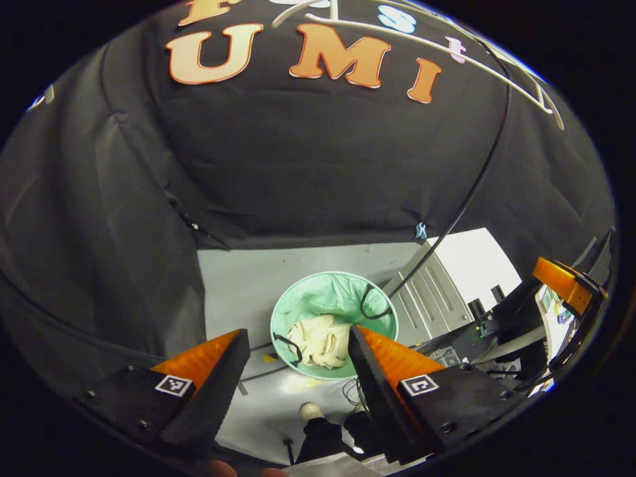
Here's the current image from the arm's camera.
pixel 390,181 to the floor near 236,291 dist - 1058 millimetres.
closer one (the floor near 236,291, pixel 151,163) - Pixel 151,163.
more distant of pixel 179,274 / pixel 390,181 - Pixel 390,181.
deeper object, pixel 258,301 vs pixel 356,248 - Pixel 356,248.
pixel 239,135 range from camera - 703 millimetres.
